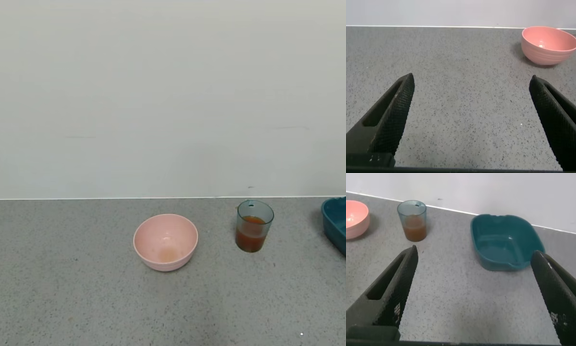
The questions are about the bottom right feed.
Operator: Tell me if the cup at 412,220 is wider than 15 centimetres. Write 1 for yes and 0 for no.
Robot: 0
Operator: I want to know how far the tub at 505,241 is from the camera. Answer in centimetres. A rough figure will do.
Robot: 56 centimetres
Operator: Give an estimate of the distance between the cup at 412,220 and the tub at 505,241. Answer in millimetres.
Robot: 324 millimetres
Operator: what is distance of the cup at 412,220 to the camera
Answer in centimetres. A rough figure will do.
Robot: 45 centimetres
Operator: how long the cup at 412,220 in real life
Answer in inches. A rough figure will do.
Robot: 5 inches
